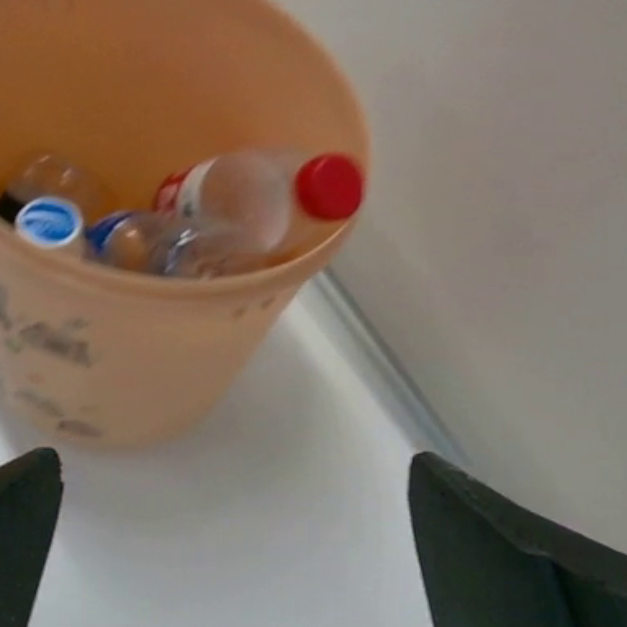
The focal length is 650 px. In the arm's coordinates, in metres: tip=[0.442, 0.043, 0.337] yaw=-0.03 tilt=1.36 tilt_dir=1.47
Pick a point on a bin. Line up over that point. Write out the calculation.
Bin: at (128, 347)
Where the gripper would land: (95, 625)
Gap right in the picture: about -0.013 m (as if seen from straight overhead; perspective puts the point's pixel right of the landing spot)
Gap up in the picture: about 0.109 m
Picture right, in the arm's axes = (cos(yaw), sin(yaw)) = (cos(-0.03), sin(-0.03)) = (1.000, -0.030)
Picture up, in the arm's axes = (-sin(yaw), cos(yaw)) = (0.030, 1.000)
Move = gap right * picture right + gap up * picture up = -0.013 * (1.000, -0.030) + 0.109 * (0.030, 1.000) = (-0.010, 0.109) m
Target = tip + move = (0.442, 0.043) + (-0.010, 0.109) = (0.432, 0.152) m
Length of the move = sqrt((-0.010)^2 + 0.109^2) = 0.109 m
Lined up before the move (within 0.02 m)? 0.109 >= 0.02, so no
